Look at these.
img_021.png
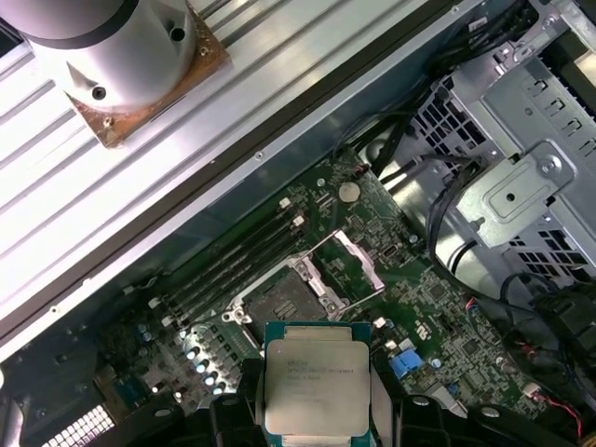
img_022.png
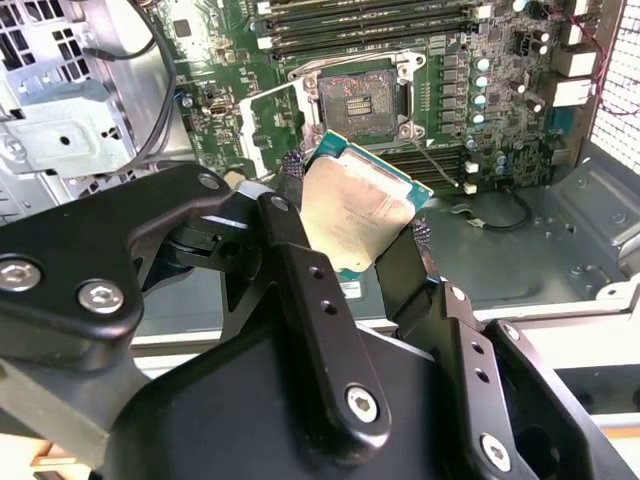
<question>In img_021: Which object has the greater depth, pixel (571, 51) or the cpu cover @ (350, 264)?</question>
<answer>the cpu cover @ (350, 264)</answer>
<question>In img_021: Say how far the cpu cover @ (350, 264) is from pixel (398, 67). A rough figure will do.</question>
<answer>around 180 millimetres</answer>
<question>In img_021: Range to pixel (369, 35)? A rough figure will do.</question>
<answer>around 376 millimetres</answer>
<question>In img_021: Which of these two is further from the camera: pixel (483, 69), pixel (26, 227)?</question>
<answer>pixel (26, 227)</answer>
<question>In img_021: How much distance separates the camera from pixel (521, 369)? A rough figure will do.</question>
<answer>around 332 millimetres</answer>
